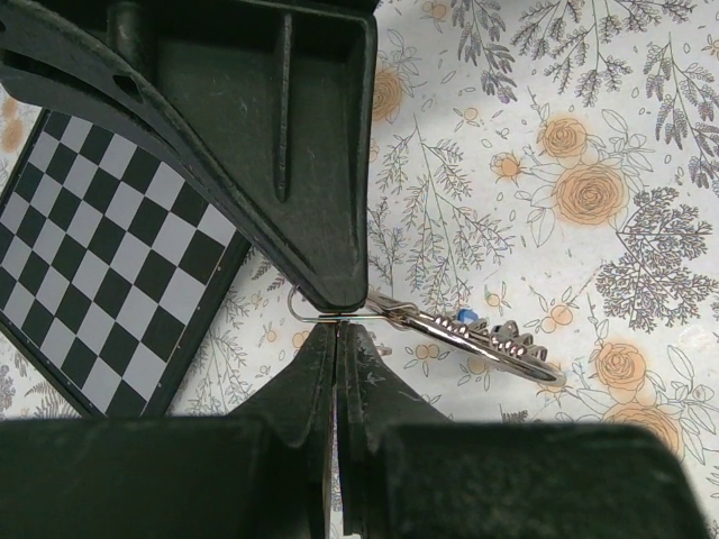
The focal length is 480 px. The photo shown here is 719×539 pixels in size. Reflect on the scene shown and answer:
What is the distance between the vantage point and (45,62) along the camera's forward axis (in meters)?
0.121

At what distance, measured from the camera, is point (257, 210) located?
0.126 m

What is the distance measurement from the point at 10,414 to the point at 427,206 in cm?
46.7

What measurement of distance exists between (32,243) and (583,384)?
1.661ft

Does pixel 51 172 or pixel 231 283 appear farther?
pixel 51 172

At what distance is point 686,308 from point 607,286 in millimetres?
42

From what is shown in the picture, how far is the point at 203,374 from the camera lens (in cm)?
39.4

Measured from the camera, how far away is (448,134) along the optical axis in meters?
0.346

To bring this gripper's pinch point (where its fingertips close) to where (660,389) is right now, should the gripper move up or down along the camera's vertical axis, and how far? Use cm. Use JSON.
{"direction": "down", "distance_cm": 4.7}

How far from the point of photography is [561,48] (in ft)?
1.068

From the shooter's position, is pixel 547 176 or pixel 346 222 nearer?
pixel 346 222

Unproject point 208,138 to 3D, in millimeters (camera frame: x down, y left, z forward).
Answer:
(-34, 39, 125)

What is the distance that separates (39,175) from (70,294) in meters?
0.140

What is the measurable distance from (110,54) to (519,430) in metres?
0.120

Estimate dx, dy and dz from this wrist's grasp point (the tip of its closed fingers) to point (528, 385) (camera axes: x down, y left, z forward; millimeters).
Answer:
(52, -110, 150)

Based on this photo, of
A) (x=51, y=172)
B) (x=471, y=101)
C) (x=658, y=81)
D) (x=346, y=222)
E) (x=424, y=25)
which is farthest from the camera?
(x=51, y=172)

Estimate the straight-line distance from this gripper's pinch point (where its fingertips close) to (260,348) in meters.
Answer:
0.243

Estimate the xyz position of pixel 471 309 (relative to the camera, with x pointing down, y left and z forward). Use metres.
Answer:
(0.026, -0.072, 0.312)

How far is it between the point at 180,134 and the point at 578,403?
0.268 metres

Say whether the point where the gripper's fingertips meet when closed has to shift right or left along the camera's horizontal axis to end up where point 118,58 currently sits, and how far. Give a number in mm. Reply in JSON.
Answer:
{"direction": "left", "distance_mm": 51}

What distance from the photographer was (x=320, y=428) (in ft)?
0.236

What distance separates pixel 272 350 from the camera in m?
0.373

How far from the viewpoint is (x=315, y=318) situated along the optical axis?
0.360m

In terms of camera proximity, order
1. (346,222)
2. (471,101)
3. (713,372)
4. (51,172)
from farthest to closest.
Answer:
1. (51,172)
2. (471,101)
3. (713,372)
4. (346,222)

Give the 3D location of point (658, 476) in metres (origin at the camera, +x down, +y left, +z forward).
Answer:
(0.013, -0.019, 0.031)

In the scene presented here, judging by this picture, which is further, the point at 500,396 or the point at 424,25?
the point at 424,25

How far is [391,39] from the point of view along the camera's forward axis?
0.376 m
